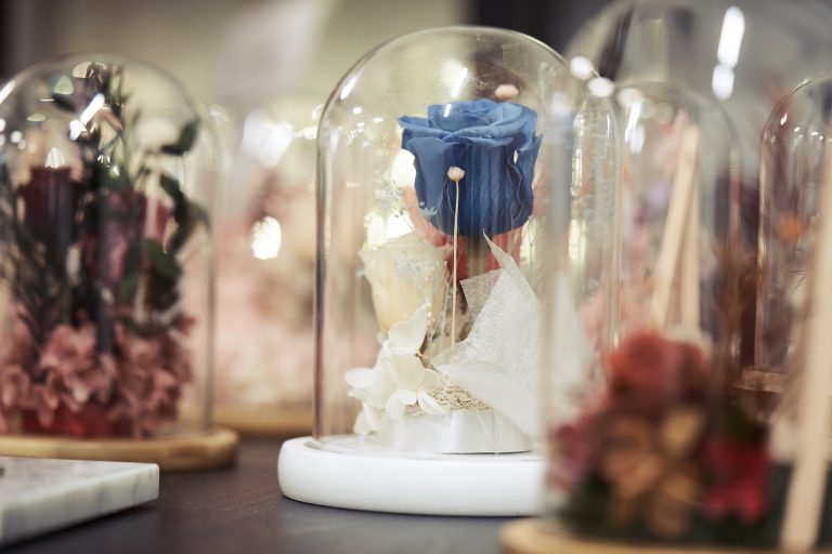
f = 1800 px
In real life, the blurred glass dome at pixel (x=268, y=266) is about 19.5 cm long.
The bell jar at pixel (x=430, y=278) and the blurred glass dome at pixel (x=268, y=266) sit about 33.2 cm from each other.
The span of the glass dome at pixel (x=666, y=354) along its longest direction is 15.2 cm.
